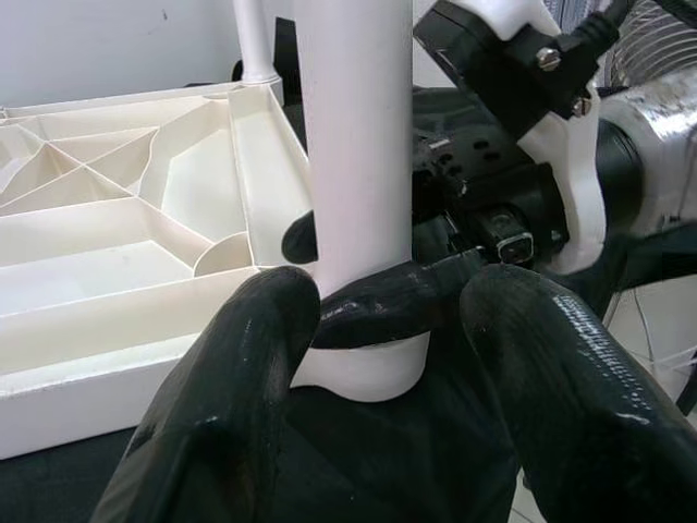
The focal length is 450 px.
farther one between the spot at 542,340 and the spot at 450,483	spot at 450,483
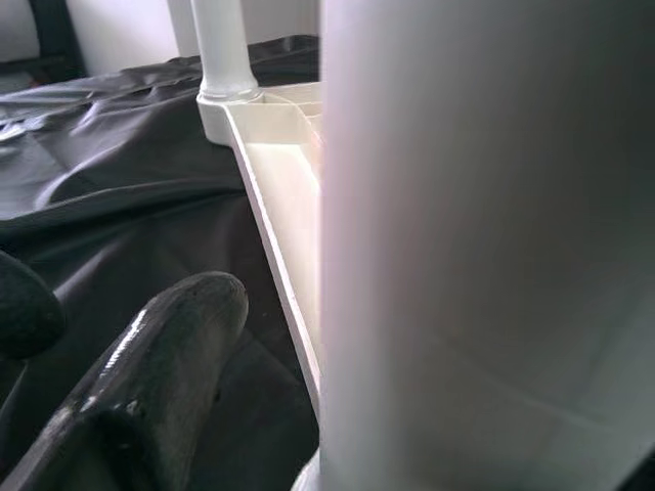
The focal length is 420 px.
farther one between the spot at 115,452 and the spot at 277,404	spot at 277,404
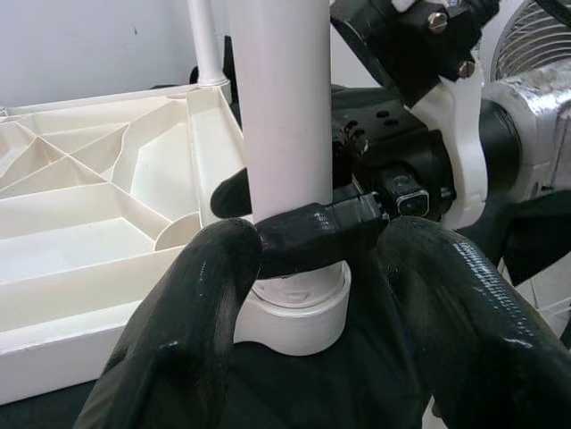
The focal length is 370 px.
farther one between the spot at 86,275 and the spot at 318,246	spot at 86,275
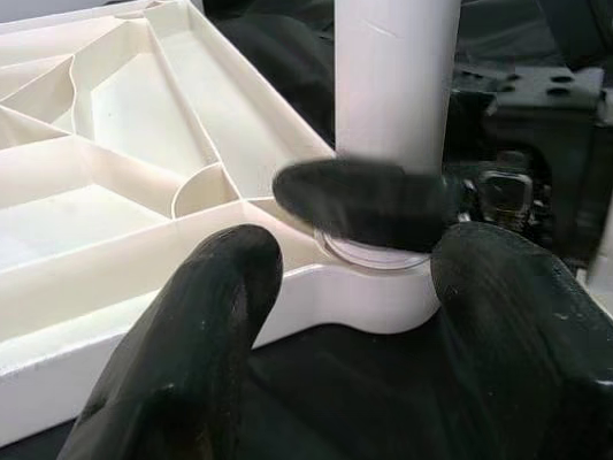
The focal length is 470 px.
farther one between the spot at 611,101 and the spot at 83,317	spot at 83,317
